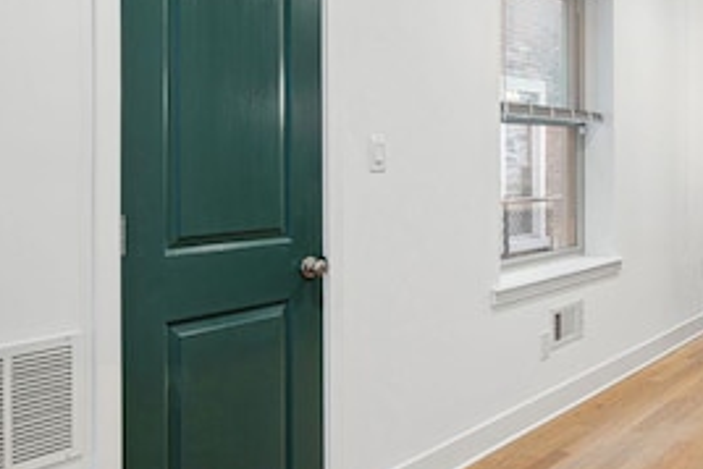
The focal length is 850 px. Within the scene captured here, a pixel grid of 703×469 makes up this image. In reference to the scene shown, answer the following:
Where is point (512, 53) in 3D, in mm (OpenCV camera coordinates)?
(818, -922, 4210)

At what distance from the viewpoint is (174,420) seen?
263 cm

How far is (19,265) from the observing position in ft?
7.37

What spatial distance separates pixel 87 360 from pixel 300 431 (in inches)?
33.5

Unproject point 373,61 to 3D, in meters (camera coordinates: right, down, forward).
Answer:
(0.09, -0.64, 3.15)

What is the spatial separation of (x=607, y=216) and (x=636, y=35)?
45.9 inches

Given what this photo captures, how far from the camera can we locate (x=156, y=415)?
8.45 feet

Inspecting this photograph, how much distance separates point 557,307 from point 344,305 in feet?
5.26

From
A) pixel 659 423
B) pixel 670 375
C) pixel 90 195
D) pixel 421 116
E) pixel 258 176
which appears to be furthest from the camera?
pixel 670 375

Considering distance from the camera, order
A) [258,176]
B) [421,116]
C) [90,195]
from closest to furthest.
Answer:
[90,195]
[258,176]
[421,116]

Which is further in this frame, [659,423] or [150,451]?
[659,423]

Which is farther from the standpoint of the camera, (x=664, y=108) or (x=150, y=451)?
(x=664, y=108)

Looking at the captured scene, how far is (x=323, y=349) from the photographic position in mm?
3042

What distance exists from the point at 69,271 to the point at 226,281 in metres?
0.50

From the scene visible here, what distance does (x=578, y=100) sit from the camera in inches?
185

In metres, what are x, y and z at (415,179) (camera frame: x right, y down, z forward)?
(0.26, -0.22, 3.38)

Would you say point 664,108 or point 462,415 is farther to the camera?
point 664,108

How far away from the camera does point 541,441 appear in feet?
13.1

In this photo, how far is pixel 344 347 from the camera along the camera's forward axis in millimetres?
3111

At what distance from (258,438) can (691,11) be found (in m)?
4.43

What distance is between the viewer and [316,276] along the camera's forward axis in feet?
9.78

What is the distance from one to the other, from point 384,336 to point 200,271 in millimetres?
888

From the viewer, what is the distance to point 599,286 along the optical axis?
4.63 m
